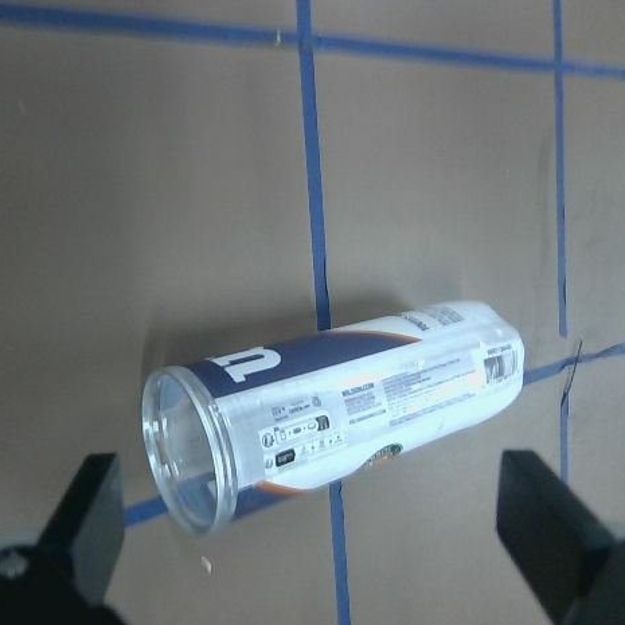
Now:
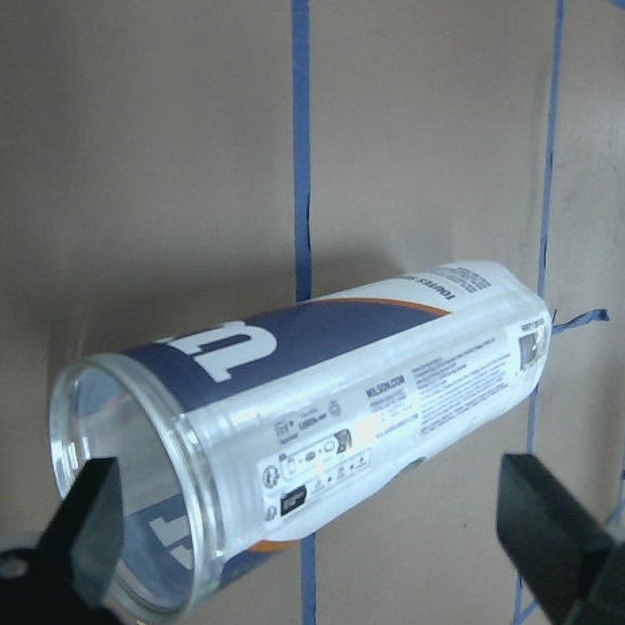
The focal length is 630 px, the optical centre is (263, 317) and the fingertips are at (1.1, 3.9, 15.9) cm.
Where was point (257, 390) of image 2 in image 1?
[261, 387]
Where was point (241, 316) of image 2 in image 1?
[265, 343]
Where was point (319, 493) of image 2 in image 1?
[305, 456]
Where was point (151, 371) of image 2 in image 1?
[197, 376]
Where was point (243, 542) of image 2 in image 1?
[250, 480]
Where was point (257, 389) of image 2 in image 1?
[261, 387]
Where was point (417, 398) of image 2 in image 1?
[384, 399]
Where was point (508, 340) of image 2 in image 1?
[473, 361]
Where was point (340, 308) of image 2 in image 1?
[337, 337]
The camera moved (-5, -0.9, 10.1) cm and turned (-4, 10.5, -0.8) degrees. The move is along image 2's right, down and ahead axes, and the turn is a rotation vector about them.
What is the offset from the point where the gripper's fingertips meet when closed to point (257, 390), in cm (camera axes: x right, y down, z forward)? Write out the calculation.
Same point in image 1: (261, 387)
Lens distortion: small
Corrected for the turn = (261, 387) rotated by (4, -10.5, 0.8) degrees = (144, 343)
Disparity in x = 144 - 257 = -113 px
Pixels from centre = 144 - 263 = -119 px
Depth = (focal length * move right - pixels from centre * move ahead) / disparity = (630 * (-5) - (-119) * 10.1) / (-113) = (-3150 - (-1201.9)) / (-113) = -1948.1 / (-113) = 17.2 cm
Right of the camera = (x - centre x) * depth / focal length = (257 - 263) * 17.2 / 630 = -0.2 cm
Down from the camera = (y - centre y) * depth / focal length = (390 - 317) * 17.2 / 630 = 2.0 cm
From the fingertips = (right, down, depth) - fingertips = (-0.2, 2.0, 17.2) - (1.1, 3.9, 15.9) = (-1.3, -1.9, 1.3) cm
Would closing now pinch that exact spot? no
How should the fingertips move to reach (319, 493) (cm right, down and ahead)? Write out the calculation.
Same point in image 1: (305, 456)
Lens distortion: small
Corrected for the turn = (305, 456) rotated by (4, -10.5, 0.8) degrees = (188, 411)
Disparity in x = 188 - 319 = -131 px
Pixels from centre = 188 - 263 = -75 px
Depth = (focal length * move right - pixels from centre * move ahead) / disparity = (630 * (-5) - (-75) * 10.1) / (-131) = (-3150 - (-757.5)) / (-131) = -2392.5 / (-131) = 18.3 cm
Right of the camera = (x - centre x) * depth / focal length = (319 - 263) * 18.3 / 630 = 1.6 cm
Down from the camera = (y - centre y) * depth / focal length = (493 - 317) * 18.3 / 630 = 5.1 cm
From the fingertips = (right, down, depth) - fingertips = (1.6, 5.1, 18.3) - (1.1, 3.9, 15.9) = (0.5, 1.2, 2.4) cm
Would closing now pinch that exact spot? no
